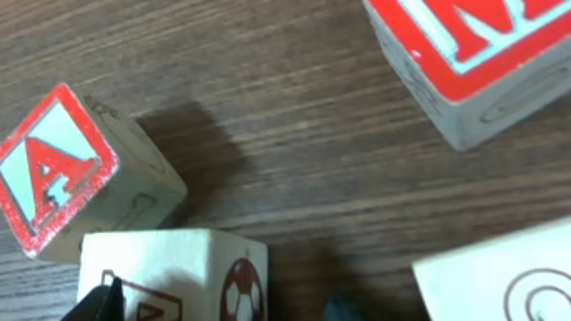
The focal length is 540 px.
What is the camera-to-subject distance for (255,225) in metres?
0.128

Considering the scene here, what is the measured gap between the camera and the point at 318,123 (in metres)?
0.129

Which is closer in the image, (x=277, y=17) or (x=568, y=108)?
(x=568, y=108)

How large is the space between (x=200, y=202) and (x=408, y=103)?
5.4 centimetres

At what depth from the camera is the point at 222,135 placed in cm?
13.7

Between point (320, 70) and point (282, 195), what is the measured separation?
32mm

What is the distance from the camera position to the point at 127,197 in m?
0.116

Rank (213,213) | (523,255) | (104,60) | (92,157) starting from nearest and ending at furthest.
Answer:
1. (523,255)
2. (92,157)
3. (213,213)
4. (104,60)

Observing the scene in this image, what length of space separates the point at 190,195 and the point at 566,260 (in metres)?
0.083

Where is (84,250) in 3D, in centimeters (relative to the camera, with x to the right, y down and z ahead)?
(-4.0, 1.8, 10.5)

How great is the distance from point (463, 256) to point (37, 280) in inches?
4.45

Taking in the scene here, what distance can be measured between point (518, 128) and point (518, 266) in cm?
4.1

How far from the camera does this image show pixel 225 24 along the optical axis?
5.71 inches

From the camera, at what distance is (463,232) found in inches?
4.47

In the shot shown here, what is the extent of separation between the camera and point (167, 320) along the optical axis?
9.4cm

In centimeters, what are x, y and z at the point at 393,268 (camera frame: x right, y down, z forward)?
(2.2, 2.2, 11.6)

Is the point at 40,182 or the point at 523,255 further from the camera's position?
the point at 40,182

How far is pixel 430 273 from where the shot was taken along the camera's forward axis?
0.087m

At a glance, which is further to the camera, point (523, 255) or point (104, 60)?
point (104, 60)

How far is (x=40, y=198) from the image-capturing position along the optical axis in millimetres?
112

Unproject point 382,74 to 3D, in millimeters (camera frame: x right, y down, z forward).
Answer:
(22, -20, 127)

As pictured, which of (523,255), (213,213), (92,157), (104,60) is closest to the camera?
(523,255)

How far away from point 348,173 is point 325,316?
38mm
